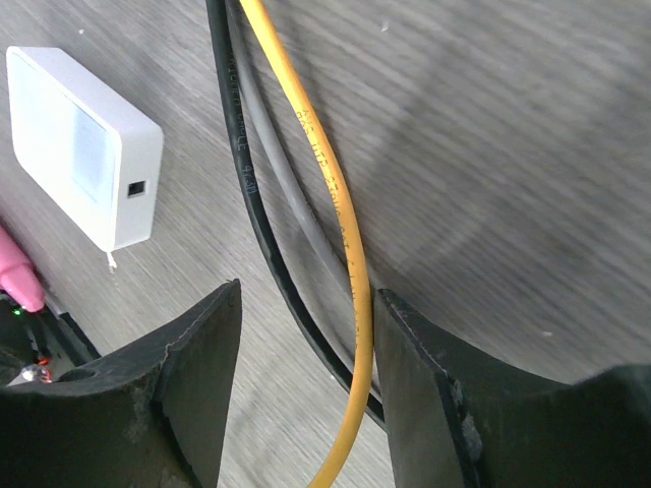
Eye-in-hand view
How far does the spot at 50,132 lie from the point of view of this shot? 21.5 cm
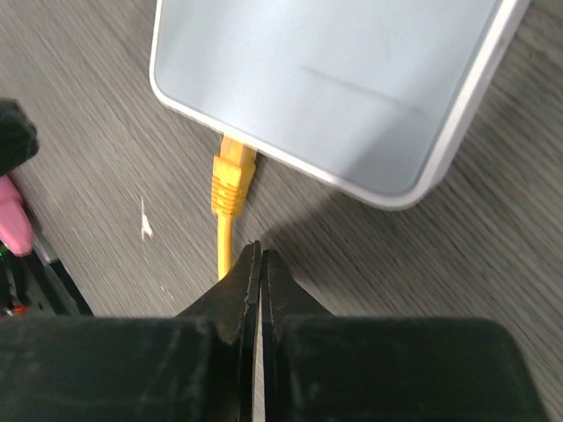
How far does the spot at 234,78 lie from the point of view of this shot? 11.5 cm
